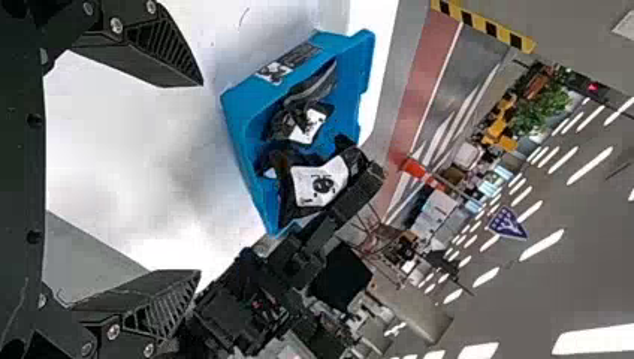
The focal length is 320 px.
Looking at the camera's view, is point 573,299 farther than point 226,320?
Yes

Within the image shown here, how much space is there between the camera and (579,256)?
4.18 m

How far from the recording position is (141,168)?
368 millimetres

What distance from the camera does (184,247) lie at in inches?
21.01

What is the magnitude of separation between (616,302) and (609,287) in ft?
0.85

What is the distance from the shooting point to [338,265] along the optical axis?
4771 millimetres

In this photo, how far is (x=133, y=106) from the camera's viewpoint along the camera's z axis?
12.41 inches

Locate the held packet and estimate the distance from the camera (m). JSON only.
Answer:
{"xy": [320, 184], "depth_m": 0.360}

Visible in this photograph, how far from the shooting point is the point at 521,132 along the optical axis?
30.725 ft

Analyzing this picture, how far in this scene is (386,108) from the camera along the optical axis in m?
3.12

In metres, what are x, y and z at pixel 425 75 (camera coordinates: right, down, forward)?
(1.125, -1.073, 3.364)

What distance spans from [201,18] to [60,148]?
176mm

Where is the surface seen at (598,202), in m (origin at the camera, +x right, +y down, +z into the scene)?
(4.169, 0.363, 4.748)

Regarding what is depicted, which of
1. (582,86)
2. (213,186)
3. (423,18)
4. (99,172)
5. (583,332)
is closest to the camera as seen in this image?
(99,172)

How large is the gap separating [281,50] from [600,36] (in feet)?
7.48

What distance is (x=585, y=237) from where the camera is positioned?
438.9cm

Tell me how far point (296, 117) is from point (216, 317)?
0.874 ft

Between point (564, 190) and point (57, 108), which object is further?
point (564, 190)
